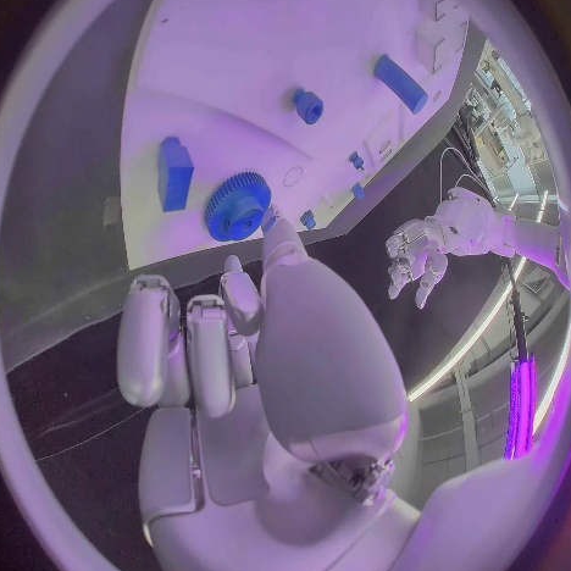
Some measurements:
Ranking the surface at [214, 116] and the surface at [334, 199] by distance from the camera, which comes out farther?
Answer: The surface at [334, 199] is farther.
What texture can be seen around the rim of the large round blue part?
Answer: Its rim is lined with evenly spaced ridges that look like teeth.
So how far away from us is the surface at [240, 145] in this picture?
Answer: 93 millimeters.
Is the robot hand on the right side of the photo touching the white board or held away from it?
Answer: Held away from it
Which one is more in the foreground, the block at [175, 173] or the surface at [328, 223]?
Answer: Closer: the block at [175, 173]
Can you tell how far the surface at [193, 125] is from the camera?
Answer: I'd say 62 millimeters.
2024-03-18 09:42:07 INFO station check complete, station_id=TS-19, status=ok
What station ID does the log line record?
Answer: The log line records the station ID as TS-19.
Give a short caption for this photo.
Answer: Robot hands near blue parts on a white board
